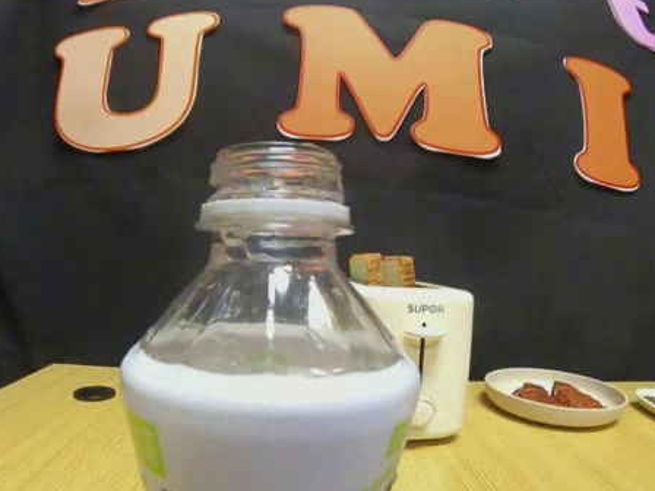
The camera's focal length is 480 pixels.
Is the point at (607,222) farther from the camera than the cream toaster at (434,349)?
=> yes
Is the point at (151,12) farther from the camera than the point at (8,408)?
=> yes
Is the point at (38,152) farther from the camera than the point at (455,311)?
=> yes
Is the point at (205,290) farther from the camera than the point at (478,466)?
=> no
